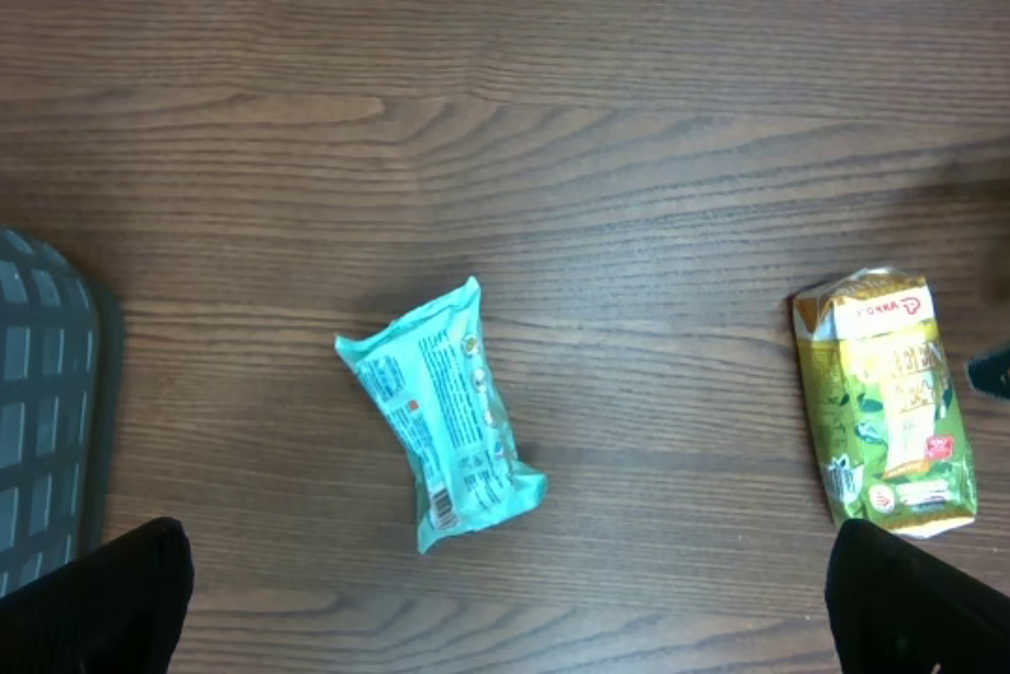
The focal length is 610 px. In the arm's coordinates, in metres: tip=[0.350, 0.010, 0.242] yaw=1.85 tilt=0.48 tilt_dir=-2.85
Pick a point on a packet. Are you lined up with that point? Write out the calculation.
Packet: pixel (418, 366)
Where the gripper would land: (499, 413)
Error right in the image ≈ -0.043 m
Error up in the image ≈ 0.025 m
Image right, in the arm's axes = (cos(yaw), sin(yaw)) = (cos(1.85), sin(1.85)) = (-0.276, 0.961)
Image up, in the arm's axes = (-sin(yaw), cos(yaw)) = (-0.961, -0.276)
Move = error right × image right + error up × image up = -0.043 × (-0.276, 0.961) + 0.025 × (-0.961, -0.276) = (-0.012, -0.048) m
Target = tip + move = (0.350, 0.010) + (-0.012, -0.048) = (0.338, -0.038) m
Distance to move = √((-0.012)² + (-0.048)²) = 0.049 m
Lined up (within 0.02 m)? 0.049 ≥ 0.02, so no
